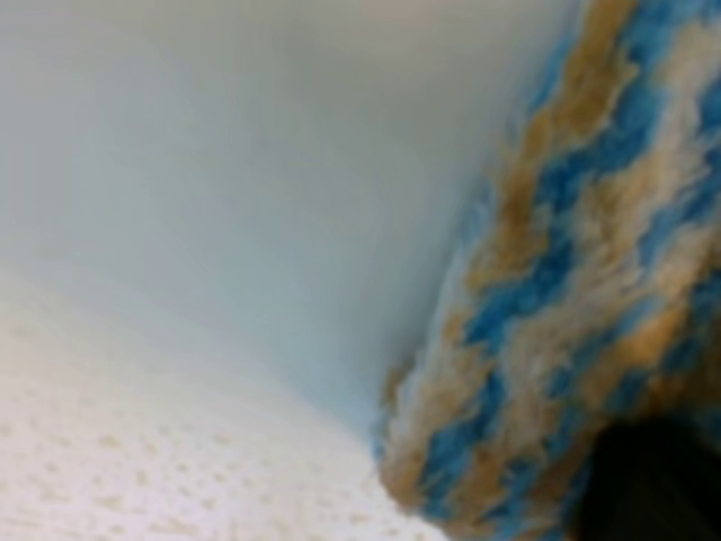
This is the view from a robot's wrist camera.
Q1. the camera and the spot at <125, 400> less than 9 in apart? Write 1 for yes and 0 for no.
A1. 1

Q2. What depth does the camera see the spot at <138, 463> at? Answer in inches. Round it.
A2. 5

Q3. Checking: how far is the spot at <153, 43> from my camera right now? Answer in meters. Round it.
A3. 0.09

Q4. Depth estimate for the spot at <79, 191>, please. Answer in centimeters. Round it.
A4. 10

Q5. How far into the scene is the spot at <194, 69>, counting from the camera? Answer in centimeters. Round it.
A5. 9

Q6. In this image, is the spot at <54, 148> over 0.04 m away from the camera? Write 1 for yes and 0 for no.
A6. 1

